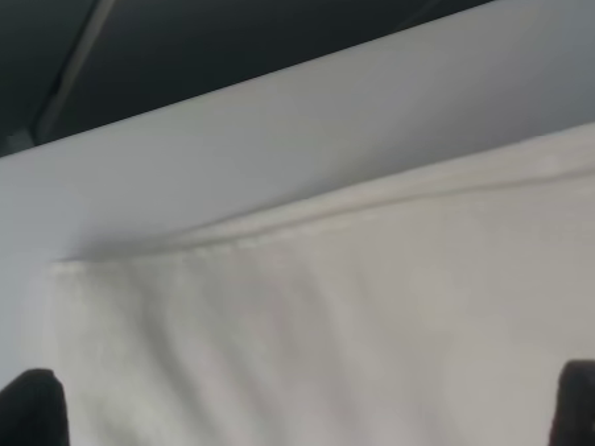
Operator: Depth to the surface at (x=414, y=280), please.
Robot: The camera is 43.7 cm from the surface at (x=414, y=280).
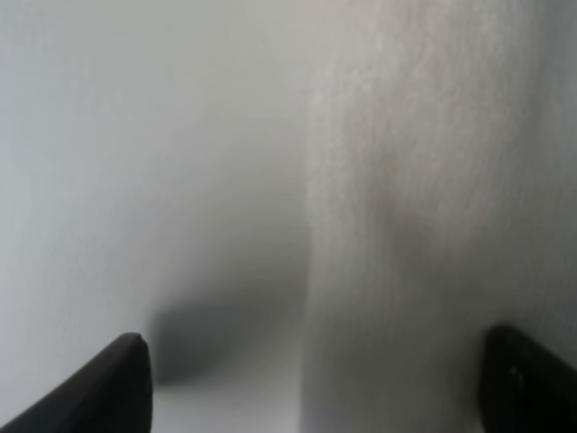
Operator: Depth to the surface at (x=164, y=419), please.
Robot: The camera is 13.2 cm from the surface at (x=164, y=419).
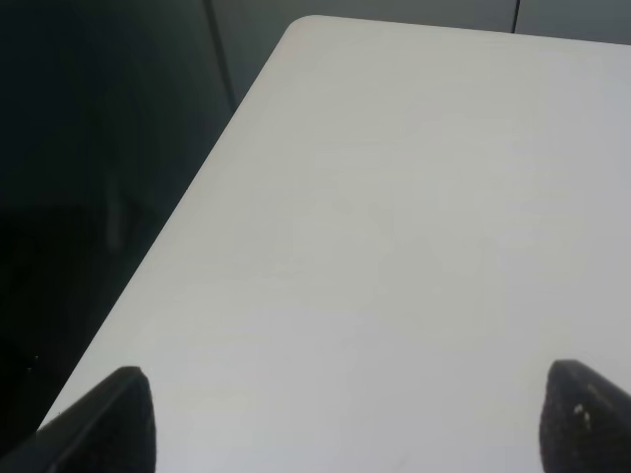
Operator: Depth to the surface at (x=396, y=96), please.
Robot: The camera is 59.6 cm from the surface at (x=396, y=96).
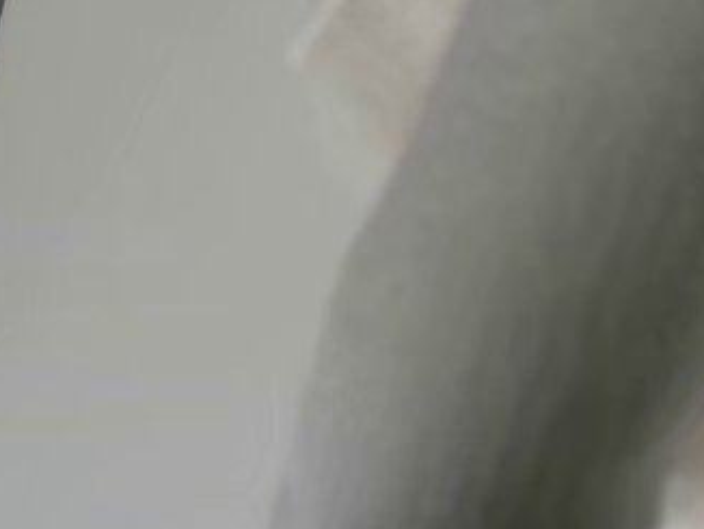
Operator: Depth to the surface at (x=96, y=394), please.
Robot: The camera is 33.9 cm from the surface at (x=96, y=394).
